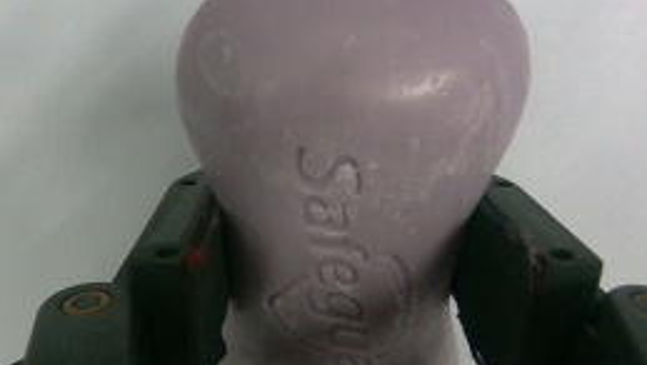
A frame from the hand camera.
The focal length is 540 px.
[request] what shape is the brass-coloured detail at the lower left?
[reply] a round ring
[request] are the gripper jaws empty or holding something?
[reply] They're holding something between them.
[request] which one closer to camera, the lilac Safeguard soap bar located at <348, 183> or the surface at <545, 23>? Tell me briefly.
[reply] Closer: the lilac Safeguard soap bar located at <348, 183>
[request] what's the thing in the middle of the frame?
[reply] It's a light purple bar of Safeguard soap.
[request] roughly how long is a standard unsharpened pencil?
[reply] About 19 cm, or 7.5 inches.
